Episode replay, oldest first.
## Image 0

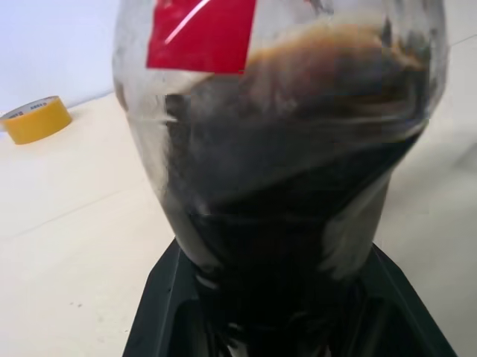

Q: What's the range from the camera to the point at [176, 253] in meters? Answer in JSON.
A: {"answer_m": 0.074}
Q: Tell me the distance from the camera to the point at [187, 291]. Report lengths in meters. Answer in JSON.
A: {"answer_m": 0.064}
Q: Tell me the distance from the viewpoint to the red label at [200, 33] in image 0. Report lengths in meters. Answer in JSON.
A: {"answer_m": 0.084}
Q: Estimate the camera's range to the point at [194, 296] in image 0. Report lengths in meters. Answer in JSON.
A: {"answer_m": 0.064}
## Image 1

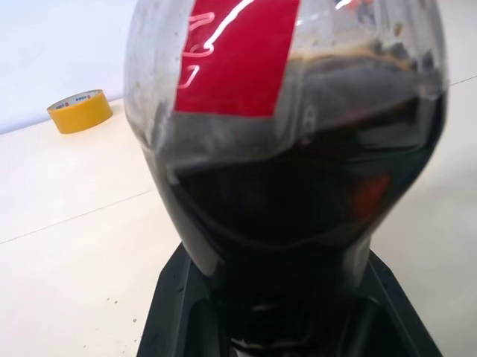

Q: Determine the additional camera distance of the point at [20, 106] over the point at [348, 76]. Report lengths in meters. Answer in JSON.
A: {"answer_m": 0.419}
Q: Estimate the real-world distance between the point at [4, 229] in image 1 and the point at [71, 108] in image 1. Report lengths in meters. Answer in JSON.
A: {"answer_m": 0.230}
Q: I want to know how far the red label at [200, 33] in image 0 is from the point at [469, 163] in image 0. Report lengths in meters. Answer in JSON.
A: {"answer_m": 0.182}
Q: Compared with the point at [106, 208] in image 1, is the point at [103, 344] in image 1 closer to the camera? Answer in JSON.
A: {"answer": true}
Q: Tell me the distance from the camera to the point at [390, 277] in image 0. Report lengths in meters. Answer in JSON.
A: {"answer_m": 0.069}
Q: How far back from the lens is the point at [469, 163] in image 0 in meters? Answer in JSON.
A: {"answer_m": 0.177}
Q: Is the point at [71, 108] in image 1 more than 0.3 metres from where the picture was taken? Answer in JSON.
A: {"answer": true}
